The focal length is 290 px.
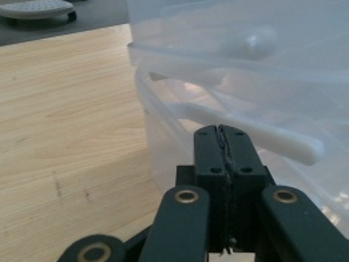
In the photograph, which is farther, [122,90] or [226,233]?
[122,90]

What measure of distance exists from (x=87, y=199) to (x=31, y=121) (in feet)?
0.407

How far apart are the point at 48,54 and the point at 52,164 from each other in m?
0.206

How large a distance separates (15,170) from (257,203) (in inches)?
9.99

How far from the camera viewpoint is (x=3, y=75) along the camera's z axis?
1.219 ft

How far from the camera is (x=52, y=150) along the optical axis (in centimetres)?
28.7

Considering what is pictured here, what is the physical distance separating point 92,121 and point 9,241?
0.458ft

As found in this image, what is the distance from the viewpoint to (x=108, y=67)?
39.5cm

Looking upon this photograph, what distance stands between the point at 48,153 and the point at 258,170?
9.83 inches

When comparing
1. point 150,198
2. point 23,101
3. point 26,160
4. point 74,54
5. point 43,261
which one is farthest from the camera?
point 74,54

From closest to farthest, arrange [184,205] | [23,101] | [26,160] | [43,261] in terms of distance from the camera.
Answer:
[184,205] < [43,261] < [26,160] < [23,101]

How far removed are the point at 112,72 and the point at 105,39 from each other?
95 millimetres

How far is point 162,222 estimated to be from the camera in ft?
0.208

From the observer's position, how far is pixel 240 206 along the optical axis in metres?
0.081

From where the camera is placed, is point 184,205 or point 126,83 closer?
point 184,205

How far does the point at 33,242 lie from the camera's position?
0.221 metres

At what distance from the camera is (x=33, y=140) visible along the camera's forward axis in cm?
29.4

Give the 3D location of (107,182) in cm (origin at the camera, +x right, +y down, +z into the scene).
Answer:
(-5.9, 4.6, 26.2)

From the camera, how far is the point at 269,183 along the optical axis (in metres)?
0.083

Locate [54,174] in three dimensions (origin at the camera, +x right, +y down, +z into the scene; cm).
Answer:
(-10.8, 3.9, 26.6)

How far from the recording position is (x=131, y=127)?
0.314 m

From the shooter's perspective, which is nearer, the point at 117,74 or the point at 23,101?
the point at 23,101

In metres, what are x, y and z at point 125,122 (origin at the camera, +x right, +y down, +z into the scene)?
(-0.053, -0.009, 0.319)
